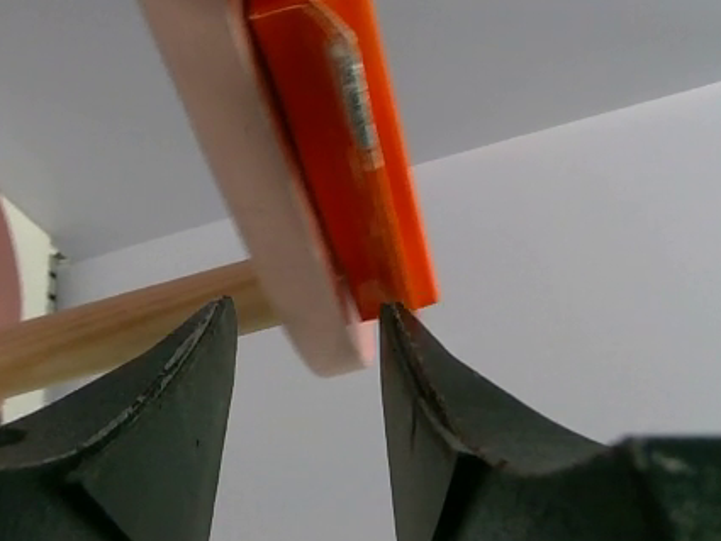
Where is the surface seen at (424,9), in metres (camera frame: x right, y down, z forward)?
(0.057, -0.233, 0.585)

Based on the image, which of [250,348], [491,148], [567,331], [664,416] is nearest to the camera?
[664,416]

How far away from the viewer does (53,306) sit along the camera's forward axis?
74.9 cm

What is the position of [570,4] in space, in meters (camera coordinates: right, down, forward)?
(0.195, -0.248, 0.613)

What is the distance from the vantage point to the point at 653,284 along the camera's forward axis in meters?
0.663

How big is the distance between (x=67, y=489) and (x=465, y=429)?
0.043 meters

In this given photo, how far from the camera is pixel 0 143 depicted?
0.616 meters

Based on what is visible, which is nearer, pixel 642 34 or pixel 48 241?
pixel 642 34

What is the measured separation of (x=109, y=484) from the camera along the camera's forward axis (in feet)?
0.219

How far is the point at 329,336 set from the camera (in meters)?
0.178

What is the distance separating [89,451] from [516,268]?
2.157 ft

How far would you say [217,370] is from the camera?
0.126 m

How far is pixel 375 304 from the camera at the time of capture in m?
0.180

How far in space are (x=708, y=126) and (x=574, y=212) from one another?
182 mm

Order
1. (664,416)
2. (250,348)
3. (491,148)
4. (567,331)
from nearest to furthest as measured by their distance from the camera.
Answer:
(664,416)
(567,331)
(250,348)
(491,148)

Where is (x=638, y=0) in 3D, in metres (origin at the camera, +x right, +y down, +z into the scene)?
(0.263, -0.256, 0.626)

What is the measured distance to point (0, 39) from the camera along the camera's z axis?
522 mm

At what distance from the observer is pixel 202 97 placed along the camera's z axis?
130mm

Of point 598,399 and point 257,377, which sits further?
point 257,377

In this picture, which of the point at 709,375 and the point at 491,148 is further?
the point at 491,148

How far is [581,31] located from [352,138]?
0.590 metres

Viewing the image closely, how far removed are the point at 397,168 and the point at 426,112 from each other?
56.6 centimetres

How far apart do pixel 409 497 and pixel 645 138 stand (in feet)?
2.414
